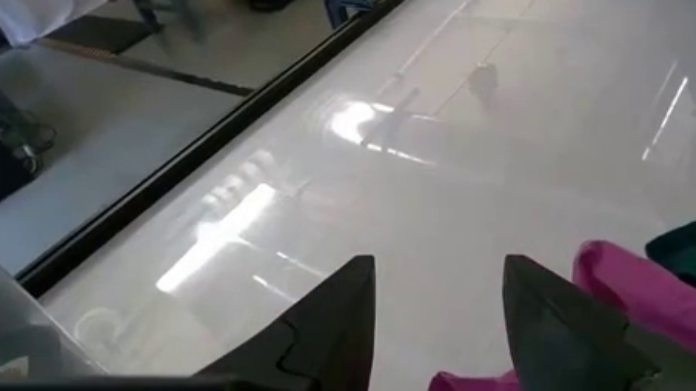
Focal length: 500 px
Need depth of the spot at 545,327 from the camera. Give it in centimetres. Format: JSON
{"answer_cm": 7.8}
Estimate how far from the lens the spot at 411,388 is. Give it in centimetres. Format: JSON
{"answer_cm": 27.1}
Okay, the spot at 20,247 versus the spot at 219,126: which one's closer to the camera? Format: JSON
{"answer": "spot at 219,126"}
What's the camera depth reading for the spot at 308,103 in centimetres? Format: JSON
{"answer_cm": 54.8}
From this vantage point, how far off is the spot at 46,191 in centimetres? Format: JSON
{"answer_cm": 261.4}
